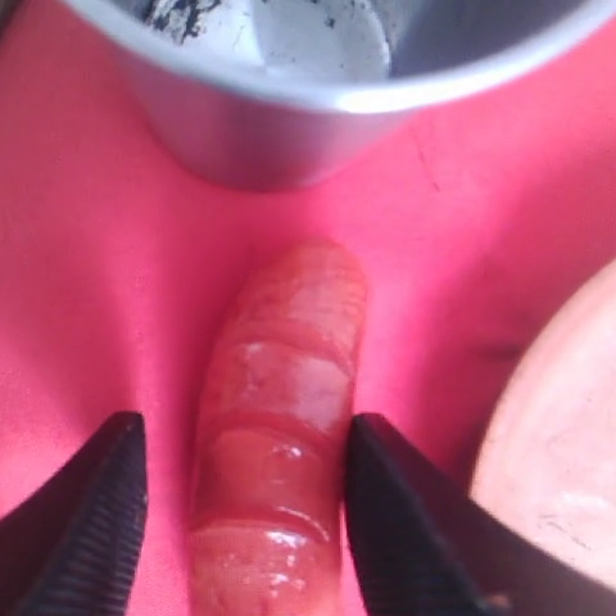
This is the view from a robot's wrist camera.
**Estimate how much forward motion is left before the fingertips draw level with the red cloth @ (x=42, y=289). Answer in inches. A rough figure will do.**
Looks like 1 inch.

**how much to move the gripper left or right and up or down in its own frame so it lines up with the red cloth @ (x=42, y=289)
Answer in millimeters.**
Go 41 millimeters left and 24 millimeters up.

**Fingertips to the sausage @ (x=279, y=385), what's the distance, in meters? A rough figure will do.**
Roughly 0.02 meters.

